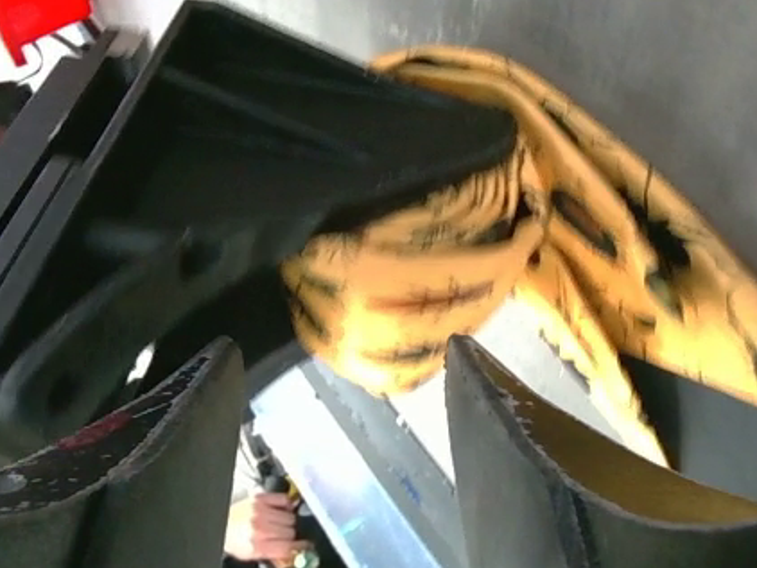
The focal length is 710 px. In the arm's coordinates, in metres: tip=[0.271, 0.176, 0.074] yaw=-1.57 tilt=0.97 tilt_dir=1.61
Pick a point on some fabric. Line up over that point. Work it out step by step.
Fabric: at (574, 230)
Where the gripper would land: (470, 276)
Offset right in the image ~ 0.009 m
Offset up in the image ~ 0.012 m
Image right, in the arm's axes = (cos(yaw), sin(yaw)) = (cos(-1.57), sin(-1.57)) = (0.001, -1.000)
Image up, in the arm's axes = (-sin(yaw), cos(yaw)) = (1.000, 0.001)
Move = offset right * image right + offset up * image up = 0.009 * (0.001, -1.000) + 0.012 * (1.000, 0.001) = (0.012, -0.009) m
Target = tip + move = (0.271, 0.176) + (0.012, -0.009) = (0.283, 0.167) m
Length of the move = sqrt(0.012**2 + (-0.009)**2) = 0.015 m
Lined up to begin with (within 0.02 m)? 0.015 < 0.02, so yes
